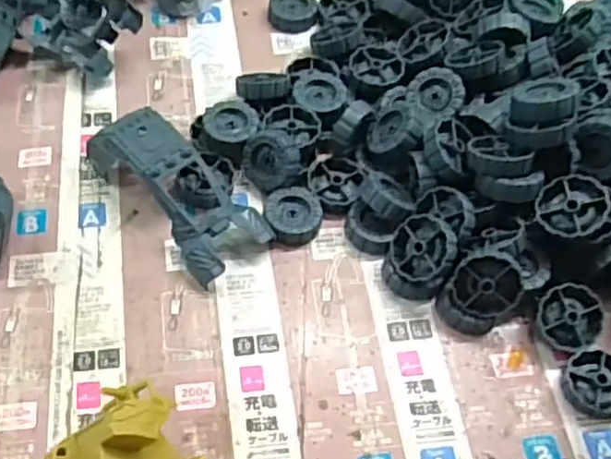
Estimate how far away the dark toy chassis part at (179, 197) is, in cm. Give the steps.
Opposite edges: (97, 132), (223, 271)
Actual size ≈ 12.2 cm
Size in pixels = √((223 - 97)² + (271 - 132)²) = 188 px
Focal length ≈ 670 px
Distance from the camera = focal length · actual size / size in pixels = 670 · 12.2 / 188 = 43.5 cm
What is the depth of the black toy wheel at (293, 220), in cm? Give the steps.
Opposite edges: (262, 214), (324, 214)
Actual size ≈ 4.1 cm
Size in pixels = 324 - 262 = 62 px
Distance from the camera = focal length · actual size / size in pixels = 670 · 4.1 / 62 = 44.3 cm
